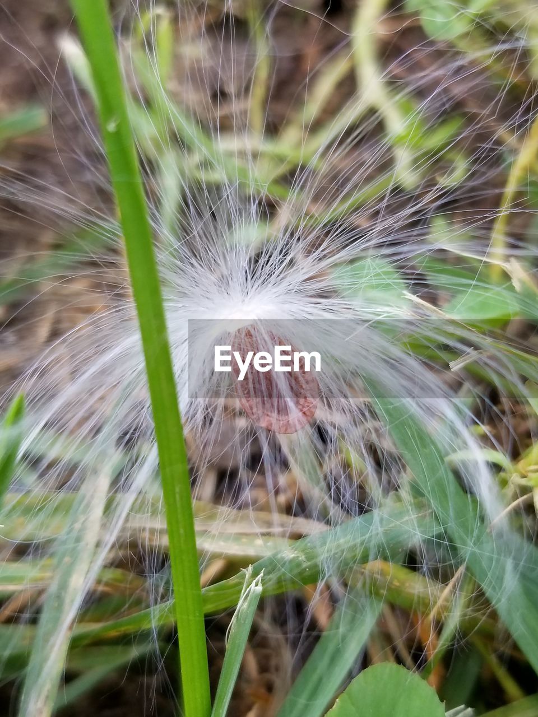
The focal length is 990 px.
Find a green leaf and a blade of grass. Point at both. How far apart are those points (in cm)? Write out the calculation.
Green leaf: at (371, 282), depth ≈ 7.2 cm
Blade of grass: at (294, 566), depth ≈ 6.8 cm
Difference in the image plane ≈ 2.0 cm
Depth difference = 7.2 − 6.8 = 0.4 cm
Distance = √(difference in the image plane² + depth difference²) = √(2.0² + 0.4²) = 2.0 cm
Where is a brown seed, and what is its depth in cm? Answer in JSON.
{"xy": [273, 386], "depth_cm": 7.2}
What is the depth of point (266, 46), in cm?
7.9
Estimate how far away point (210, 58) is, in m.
0.077
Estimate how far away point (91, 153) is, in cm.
7.4
